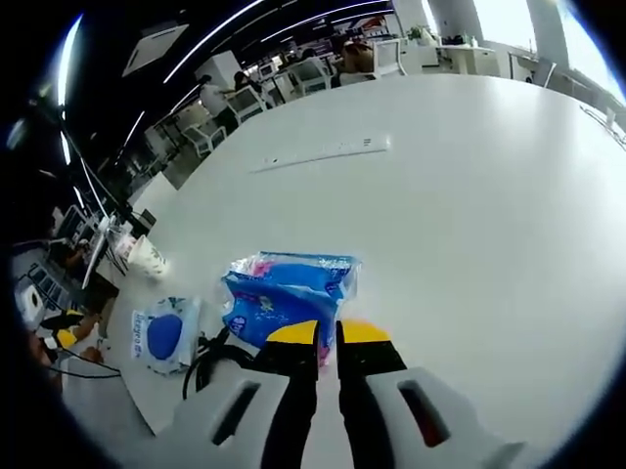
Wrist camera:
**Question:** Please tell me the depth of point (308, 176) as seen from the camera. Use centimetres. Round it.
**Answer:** roughly 35 centimetres

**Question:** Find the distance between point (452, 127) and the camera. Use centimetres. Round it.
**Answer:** roughly 31 centimetres

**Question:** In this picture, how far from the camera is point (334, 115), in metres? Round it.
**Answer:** roughly 0.52 metres

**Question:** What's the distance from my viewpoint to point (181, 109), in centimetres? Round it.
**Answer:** roughly 350 centimetres

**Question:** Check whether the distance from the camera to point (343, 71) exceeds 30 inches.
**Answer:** yes

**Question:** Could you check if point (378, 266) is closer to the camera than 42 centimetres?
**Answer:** yes

